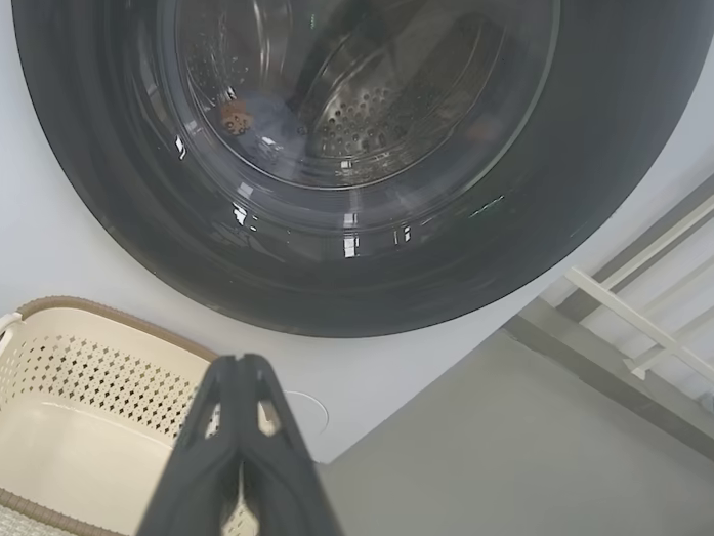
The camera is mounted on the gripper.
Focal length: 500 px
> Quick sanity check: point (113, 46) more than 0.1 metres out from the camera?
Yes.
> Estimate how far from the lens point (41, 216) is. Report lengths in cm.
42.7 centimetres.
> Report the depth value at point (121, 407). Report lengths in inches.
20.9 inches.
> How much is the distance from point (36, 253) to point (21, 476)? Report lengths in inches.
8.8 inches.
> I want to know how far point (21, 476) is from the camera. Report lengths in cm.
43.3 centimetres.
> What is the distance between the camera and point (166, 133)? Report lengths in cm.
37.7 centimetres.
